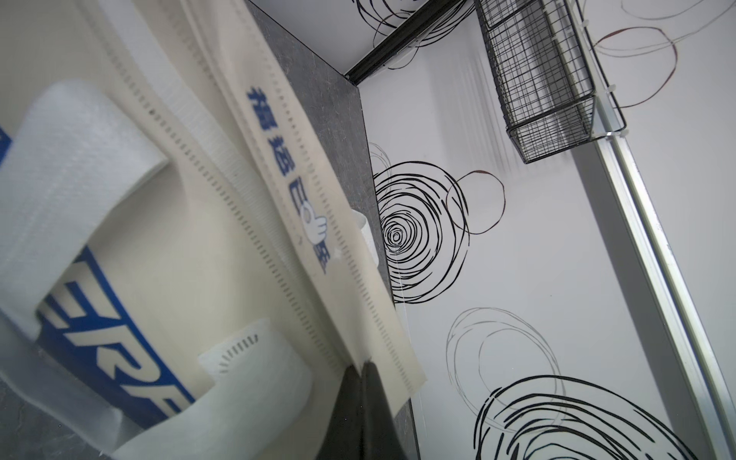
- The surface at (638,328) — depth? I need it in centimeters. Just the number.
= 37
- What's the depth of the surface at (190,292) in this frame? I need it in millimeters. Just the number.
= 94
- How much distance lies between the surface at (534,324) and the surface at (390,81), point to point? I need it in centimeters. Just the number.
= 61
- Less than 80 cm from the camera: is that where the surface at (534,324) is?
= Yes.
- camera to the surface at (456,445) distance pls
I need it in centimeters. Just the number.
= 51
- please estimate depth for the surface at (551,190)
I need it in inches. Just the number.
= 18
